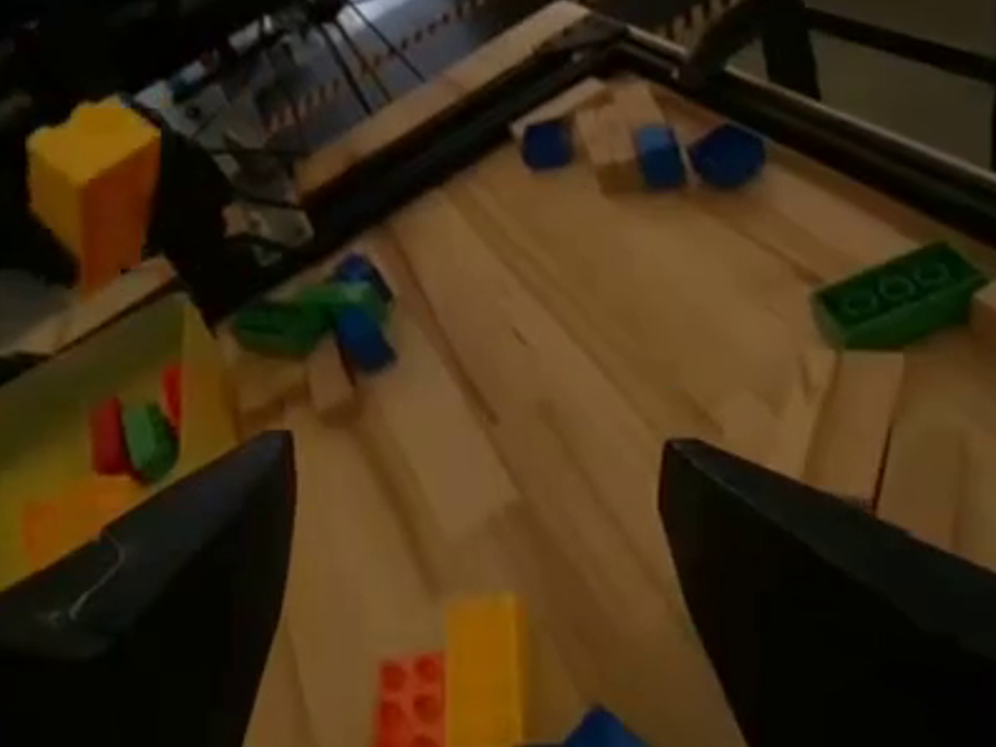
(1) When swapping the yellow block near (489, 617) and the small blue block near (730, 154), which object travels toward the left of the frame: the yellow block near (489, 617) or the small blue block near (730, 154)? Format: JSON
Solution: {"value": "the small blue block"}
(2) If the small blue block near (730, 154) and the yellow block near (489, 617) traded places in a tray, with the small blue block near (730, 154) moving to where the yellow block near (489, 617) is, which way in the image would the small blue block near (730, 154) move, left or right? Format: JSON
Solution: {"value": "left"}
